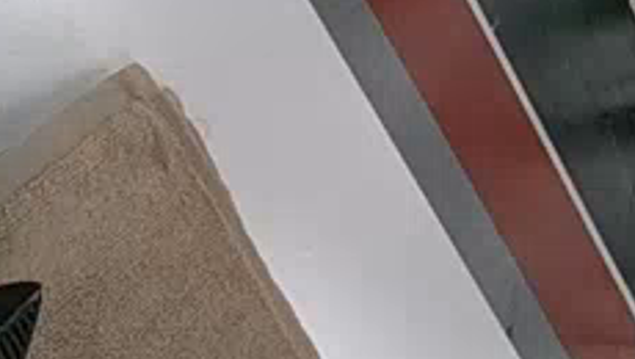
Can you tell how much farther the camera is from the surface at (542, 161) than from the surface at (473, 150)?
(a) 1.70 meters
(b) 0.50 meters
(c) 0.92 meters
b

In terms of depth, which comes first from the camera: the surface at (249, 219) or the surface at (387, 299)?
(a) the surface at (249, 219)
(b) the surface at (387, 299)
a

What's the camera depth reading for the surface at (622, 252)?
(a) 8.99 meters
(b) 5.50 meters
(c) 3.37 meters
c

